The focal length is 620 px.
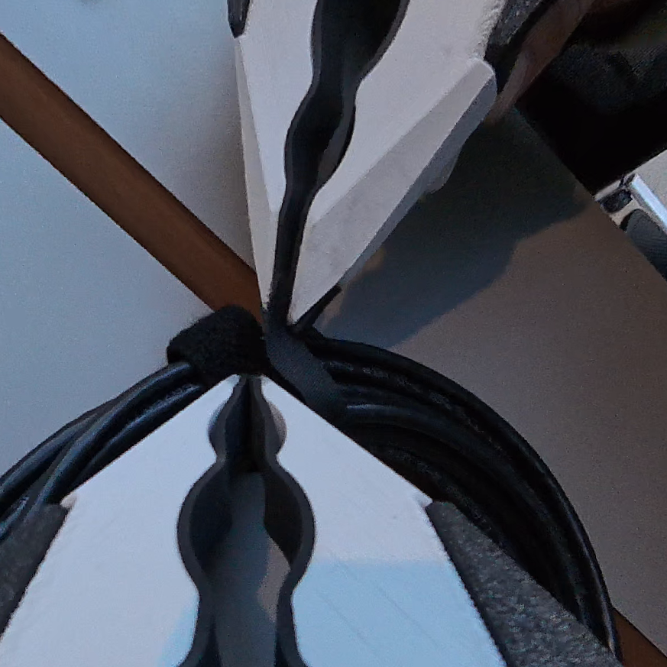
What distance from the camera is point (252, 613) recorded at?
5.82 inches

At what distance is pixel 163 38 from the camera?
8.02 inches

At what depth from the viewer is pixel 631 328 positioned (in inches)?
11.39

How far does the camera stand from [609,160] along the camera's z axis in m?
0.565

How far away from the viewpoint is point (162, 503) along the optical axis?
8.9 cm

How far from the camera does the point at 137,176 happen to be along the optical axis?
7.26 inches

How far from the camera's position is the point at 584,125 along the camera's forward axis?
1.821 feet
